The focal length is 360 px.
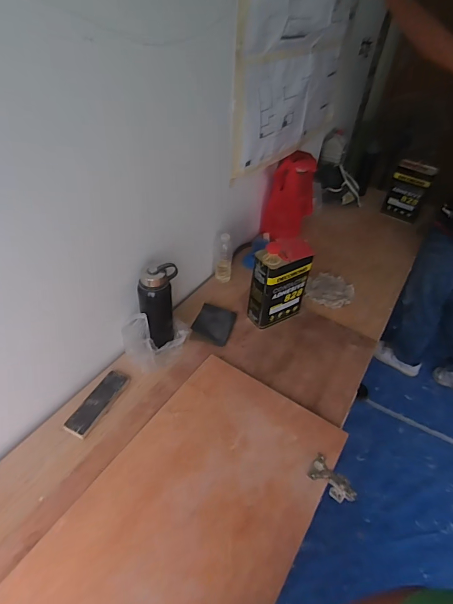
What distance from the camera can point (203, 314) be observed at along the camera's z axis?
1.12m

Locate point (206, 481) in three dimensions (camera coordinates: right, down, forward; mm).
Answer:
(-41, 372, 772)

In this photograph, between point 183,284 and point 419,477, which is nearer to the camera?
point 183,284

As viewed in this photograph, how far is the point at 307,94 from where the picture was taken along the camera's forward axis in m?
1.22

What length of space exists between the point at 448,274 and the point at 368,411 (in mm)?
682

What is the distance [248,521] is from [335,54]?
1497 millimetres

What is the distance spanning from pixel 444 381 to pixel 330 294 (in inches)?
35.10

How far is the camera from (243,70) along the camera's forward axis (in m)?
0.94

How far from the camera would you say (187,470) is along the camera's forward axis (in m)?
0.79

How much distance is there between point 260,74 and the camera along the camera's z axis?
3.278 feet

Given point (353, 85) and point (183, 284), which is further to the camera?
point (353, 85)

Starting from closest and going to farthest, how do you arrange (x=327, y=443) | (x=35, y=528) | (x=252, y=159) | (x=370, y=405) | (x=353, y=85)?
1. (x=35, y=528)
2. (x=327, y=443)
3. (x=252, y=159)
4. (x=370, y=405)
5. (x=353, y=85)

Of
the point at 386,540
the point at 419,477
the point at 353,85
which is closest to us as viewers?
the point at 386,540

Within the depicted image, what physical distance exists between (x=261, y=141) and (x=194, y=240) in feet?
1.26

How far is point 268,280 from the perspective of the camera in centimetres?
99.9

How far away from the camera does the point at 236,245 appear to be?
1.35 m

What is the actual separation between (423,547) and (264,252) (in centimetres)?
117.5

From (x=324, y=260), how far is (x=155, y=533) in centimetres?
102.7

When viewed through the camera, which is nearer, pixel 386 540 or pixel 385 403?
pixel 386 540

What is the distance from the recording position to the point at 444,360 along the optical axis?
160.1 centimetres

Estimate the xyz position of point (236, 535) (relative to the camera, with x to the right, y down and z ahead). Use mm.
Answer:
(19, 449, 719)

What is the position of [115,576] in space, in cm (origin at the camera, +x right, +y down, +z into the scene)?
(-19.7, 48.6, 67.1)

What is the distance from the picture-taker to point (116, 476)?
79.9 cm
